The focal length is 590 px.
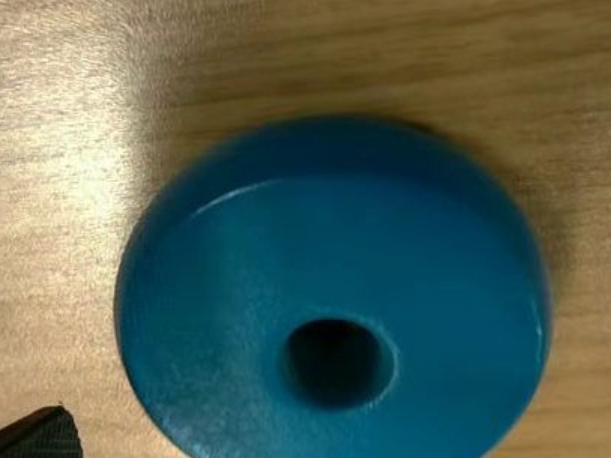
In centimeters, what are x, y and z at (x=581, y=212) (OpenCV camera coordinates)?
(4.6, -0.3, 9.3)

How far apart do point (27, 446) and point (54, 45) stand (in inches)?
2.25

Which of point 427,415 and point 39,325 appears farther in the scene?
point 39,325

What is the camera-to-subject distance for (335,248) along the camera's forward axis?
77 mm

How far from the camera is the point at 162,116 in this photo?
3.57 inches

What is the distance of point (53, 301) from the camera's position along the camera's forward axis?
0.109 meters

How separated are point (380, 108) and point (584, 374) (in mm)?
67

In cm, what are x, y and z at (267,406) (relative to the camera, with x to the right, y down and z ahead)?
(-0.6, 2.7, 9.1)

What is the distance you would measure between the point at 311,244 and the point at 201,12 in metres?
0.036

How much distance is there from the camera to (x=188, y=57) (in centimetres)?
8.6

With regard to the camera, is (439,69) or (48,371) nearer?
(439,69)

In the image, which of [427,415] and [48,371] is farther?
[48,371]

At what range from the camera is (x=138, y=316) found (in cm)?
8.6

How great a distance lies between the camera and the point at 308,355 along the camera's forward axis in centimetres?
9.2

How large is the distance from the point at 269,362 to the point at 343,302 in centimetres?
1.5

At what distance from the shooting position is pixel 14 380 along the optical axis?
0.120 m

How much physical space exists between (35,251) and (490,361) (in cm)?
7.8

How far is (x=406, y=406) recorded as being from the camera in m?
0.089

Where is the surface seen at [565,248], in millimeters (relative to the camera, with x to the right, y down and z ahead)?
(45, 3, 96)

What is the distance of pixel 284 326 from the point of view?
8.3cm

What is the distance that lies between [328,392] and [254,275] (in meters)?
0.025
